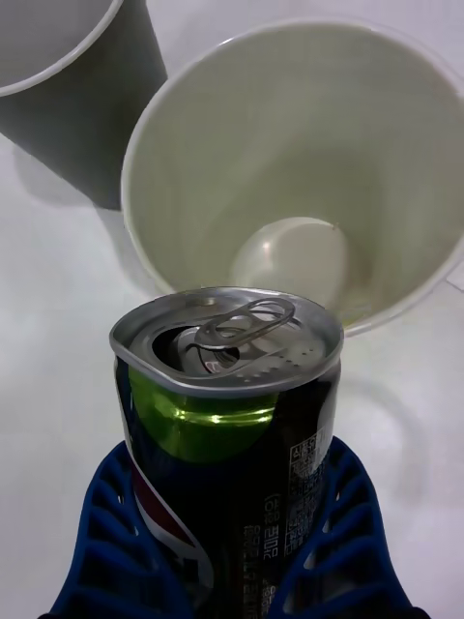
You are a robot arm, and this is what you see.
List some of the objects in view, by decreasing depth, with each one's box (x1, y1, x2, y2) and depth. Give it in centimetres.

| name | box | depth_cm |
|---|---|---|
| white bin | [123, 22, 464, 334] | 34.0 |
| gray bin | [0, 0, 166, 209] | 28.6 |

